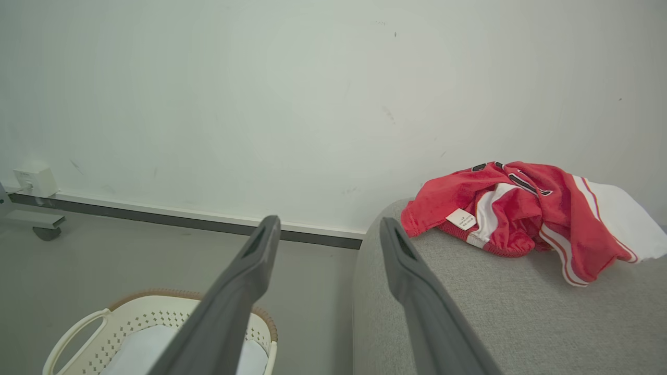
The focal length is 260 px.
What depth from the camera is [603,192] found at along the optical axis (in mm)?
282

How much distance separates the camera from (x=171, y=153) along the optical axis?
28.15 inches

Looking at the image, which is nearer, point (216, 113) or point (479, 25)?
point (479, 25)

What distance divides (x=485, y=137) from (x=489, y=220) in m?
0.411

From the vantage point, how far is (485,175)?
35.1 centimetres

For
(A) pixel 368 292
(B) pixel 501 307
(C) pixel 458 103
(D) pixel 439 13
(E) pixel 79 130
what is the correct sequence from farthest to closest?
(E) pixel 79 130 > (C) pixel 458 103 > (D) pixel 439 13 > (A) pixel 368 292 > (B) pixel 501 307

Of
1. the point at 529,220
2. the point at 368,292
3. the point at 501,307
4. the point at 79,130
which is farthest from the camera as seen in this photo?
the point at 79,130

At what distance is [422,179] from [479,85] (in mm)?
255

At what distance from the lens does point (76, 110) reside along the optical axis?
26.29 inches

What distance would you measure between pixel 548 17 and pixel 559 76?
0.127 metres

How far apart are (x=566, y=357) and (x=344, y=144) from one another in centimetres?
57.2

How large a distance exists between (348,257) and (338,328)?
0.799 ft

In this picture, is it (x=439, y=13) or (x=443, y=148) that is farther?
(x=443, y=148)

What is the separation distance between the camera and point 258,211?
793 millimetres

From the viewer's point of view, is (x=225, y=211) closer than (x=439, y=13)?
No

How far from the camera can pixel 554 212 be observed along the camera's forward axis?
0.904 feet

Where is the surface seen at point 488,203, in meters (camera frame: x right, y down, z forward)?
(0.199, -0.006, 0.320)

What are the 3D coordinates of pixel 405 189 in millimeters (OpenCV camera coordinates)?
(207, -53, 717)

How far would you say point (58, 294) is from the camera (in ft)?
1.933

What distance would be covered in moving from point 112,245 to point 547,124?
1234 mm

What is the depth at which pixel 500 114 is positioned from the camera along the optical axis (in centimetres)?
59.3

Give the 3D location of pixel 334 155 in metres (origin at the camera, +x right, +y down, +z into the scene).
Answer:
(0.006, -0.143, 0.681)

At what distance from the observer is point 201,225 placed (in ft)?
2.744
